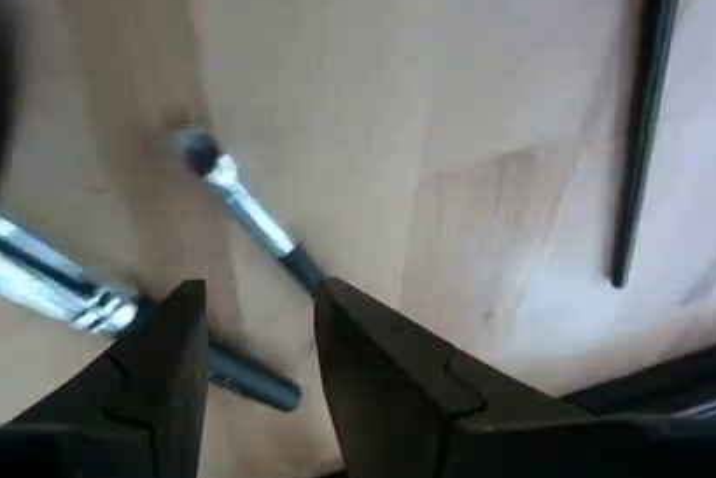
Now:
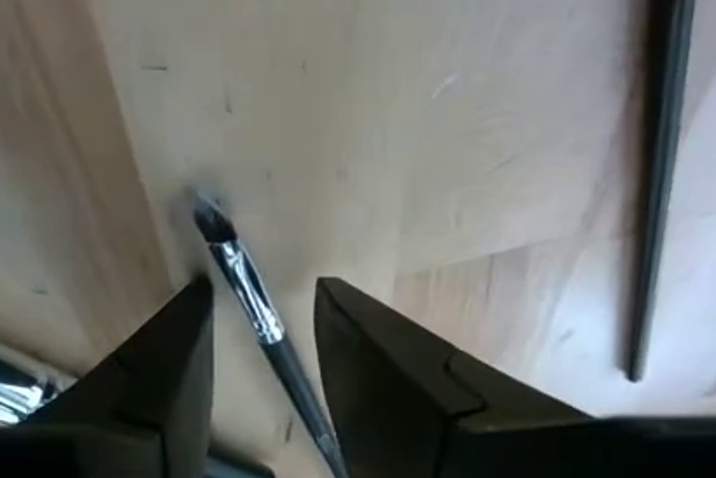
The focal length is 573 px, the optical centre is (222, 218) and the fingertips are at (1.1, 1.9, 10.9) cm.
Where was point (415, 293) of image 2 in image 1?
[436, 194]
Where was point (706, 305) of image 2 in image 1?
[685, 209]
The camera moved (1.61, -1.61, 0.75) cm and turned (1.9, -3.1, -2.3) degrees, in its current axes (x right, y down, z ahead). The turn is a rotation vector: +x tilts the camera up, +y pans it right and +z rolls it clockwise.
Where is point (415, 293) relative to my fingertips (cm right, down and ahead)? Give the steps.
Same point in image 1: (436, 194)
Lens distortion: small
Corrected for the turn = (436, 194) rotated by (-1.9, 3.1, 2.3) degrees = (472, 222)
Shift in y = 222 − 293 = -71 px
Pixels from centre = 222 − 218 = 4 px
Depth = (focal length × move down − pixels from centre × move ahead) / shift = (573 × (-1.61) − 4 × 0.75) / (-71) = (-922.53 − 3) / (-71) = -925.53 / (-71) = 13.0 cm
Right of the camera = (x − centre x) × depth / focal length = (415 − 222) × 13.0 / 573 = 4.4 cm
Down from the camera = (y − centre y) × depth / focal length = (293 − 218) × 13.0 / 573 = 1.7 cm
From the fingertips = (right, down, depth) − fingertips = (4.4, 1.7, 13.0) − (1.1, 1.9, 10.9) = (3.3, -0.2, 2.1) cm
Between the fingers? no
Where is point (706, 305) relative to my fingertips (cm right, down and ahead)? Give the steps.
Same point in image 1: (685, 209)
Lens distortion: small
Corrected for the turn = (685, 209) rotated by (-1.9, 3.1, 2.3) degrees = (739, 248)
Shift in y = 248 − 305 = -57 px
Pixels from centre = 248 − 218 = 30 px
Depth = (focal length × move down − pixels from centre × move ahead) / shift = (573 × (-1.61) − 30 × 0.75) / (-57) = (-922.53 − 22.5) / (-57) = -945.03 / (-57) = 16.6 cm
Right of the camera ≈ 14.2 cm
Down from the camera ≈ 2.6 cm
From the fingertips = (right, down, depth) − fingertips = (14.2, 2.6, 16.6) − (1.1, 1.9, 10.9) = (13.1, 0.7, 5.7) cm
Between the fingers? no
